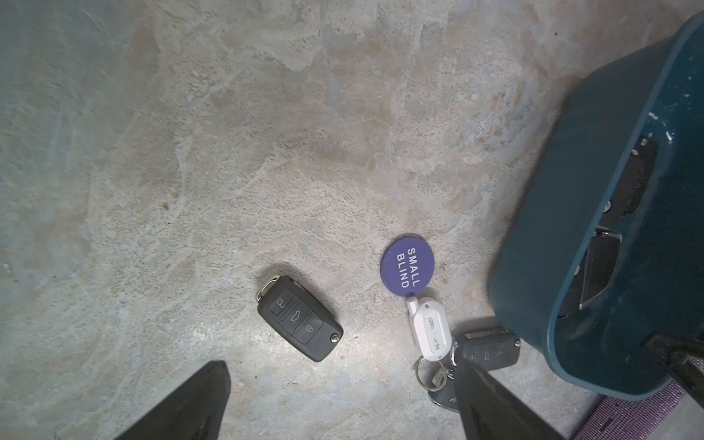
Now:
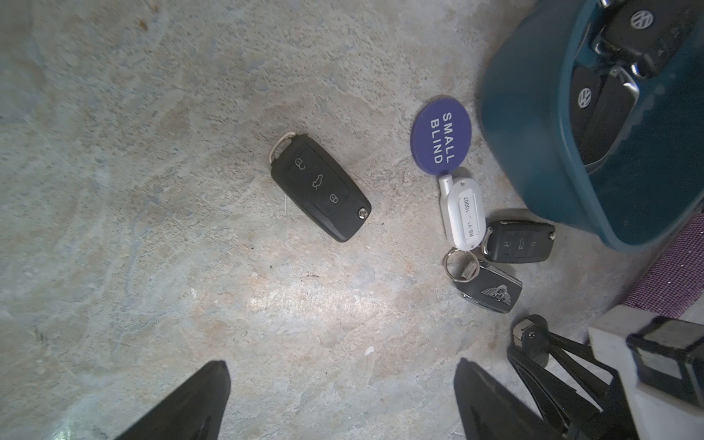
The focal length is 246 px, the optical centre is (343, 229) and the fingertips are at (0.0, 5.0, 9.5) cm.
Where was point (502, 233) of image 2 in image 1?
[467, 347]
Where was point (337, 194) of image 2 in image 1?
[312, 325]
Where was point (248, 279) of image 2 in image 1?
[235, 388]
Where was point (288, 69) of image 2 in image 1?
[276, 226]
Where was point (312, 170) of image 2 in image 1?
[291, 307]
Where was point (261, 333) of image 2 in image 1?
[245, 434]
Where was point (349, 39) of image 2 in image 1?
[326, 200]
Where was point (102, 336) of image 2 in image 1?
[107, 439]
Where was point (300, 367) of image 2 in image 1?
out of view
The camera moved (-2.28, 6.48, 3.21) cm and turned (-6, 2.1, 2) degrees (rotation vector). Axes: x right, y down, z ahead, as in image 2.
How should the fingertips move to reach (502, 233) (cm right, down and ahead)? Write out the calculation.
In image 1: (467, 347)
Lens distortion: small, but non-square pixels can throw off triangulation
Estimated depth ≈ 19.5 cm
Right of the camera ≈ 12.7 cm
Down from the camera ≈ 0.2 cm
Offset = (right, down, depth) - fingertips = (12.7, 0.2, 19.5) - (0.0, 5.0, 9.5) = (12.7, -4.8, 10.0) cm
Between the fingers? no
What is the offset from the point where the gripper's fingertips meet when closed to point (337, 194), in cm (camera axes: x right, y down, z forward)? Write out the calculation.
In image 1: (312, 325)
Lens distortion: small, but non-square pixels can throw off triangulation
Estimated depth ≈ 14.6 cm
Right of the camera ≈ -0.3 cm
Down from the camera ≈ -1.9 cm
Offset = (right, down, depth) - fingertips = (-0.3, -1.9, 14.6) - (0.0, 5.0, 9.5) = (-0.3, -6.9, 5.1) cm
Between the fingers? no
